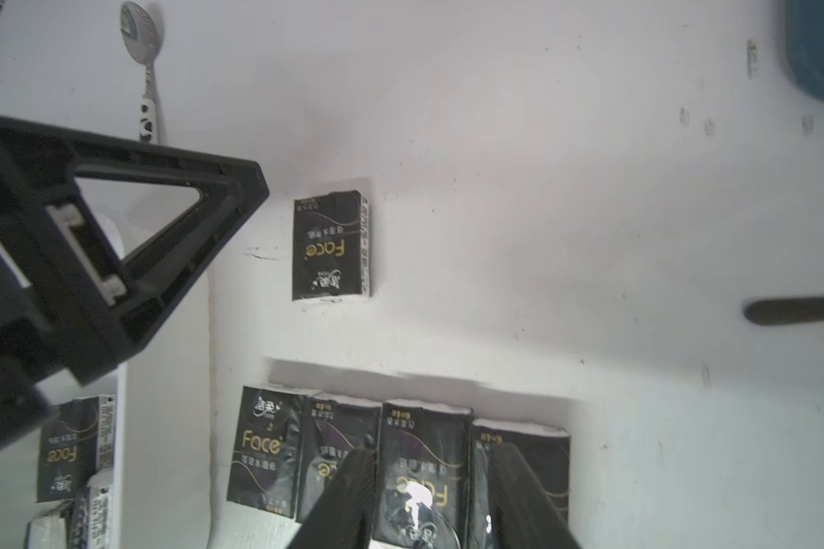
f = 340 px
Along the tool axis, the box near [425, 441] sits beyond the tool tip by 5.1 cm.
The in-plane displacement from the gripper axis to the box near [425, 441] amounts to 0.8 cm right and 6.2 cm down.
